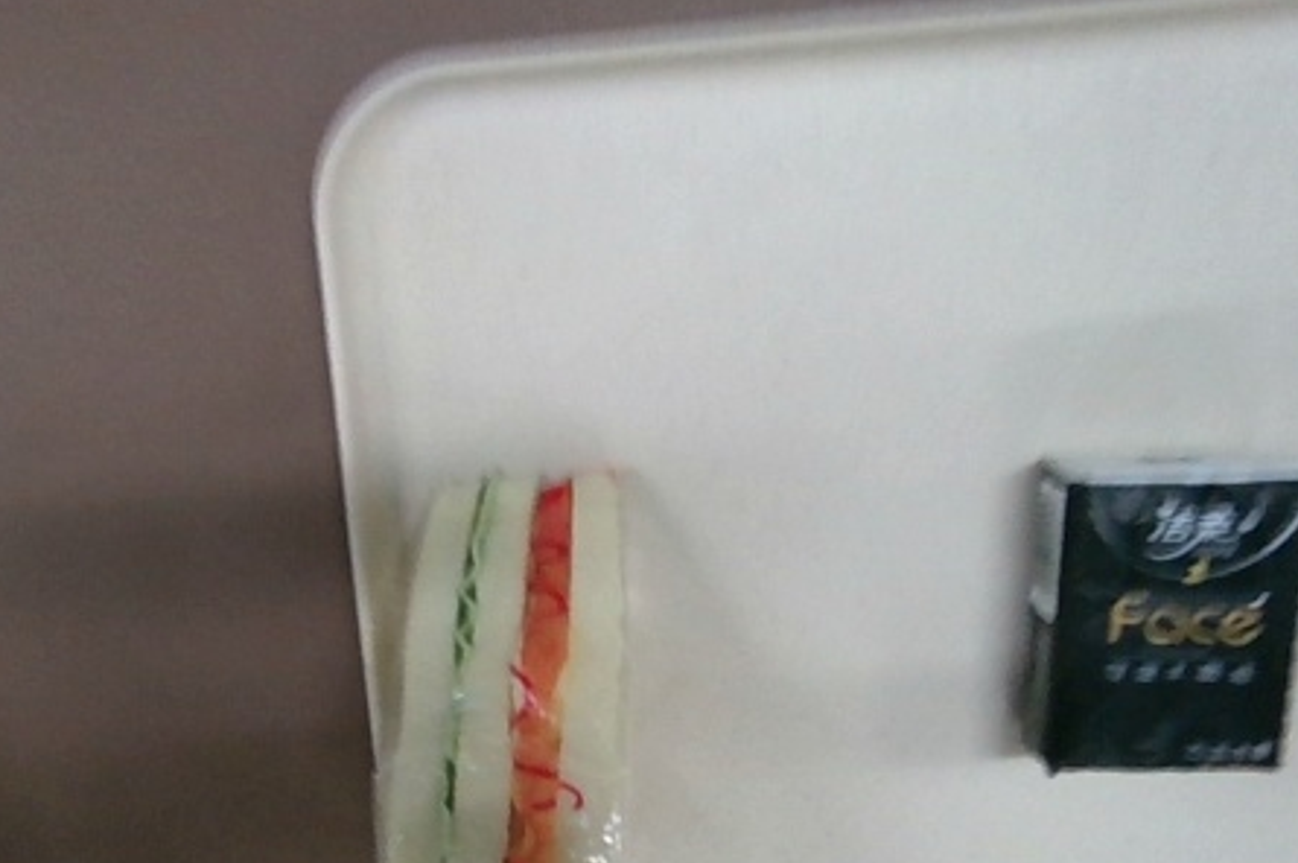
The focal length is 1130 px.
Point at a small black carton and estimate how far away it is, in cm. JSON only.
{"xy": [1171, 561], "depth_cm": 24.5}
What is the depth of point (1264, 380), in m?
0.261
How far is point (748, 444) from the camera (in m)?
0.280
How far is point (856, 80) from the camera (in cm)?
25.4
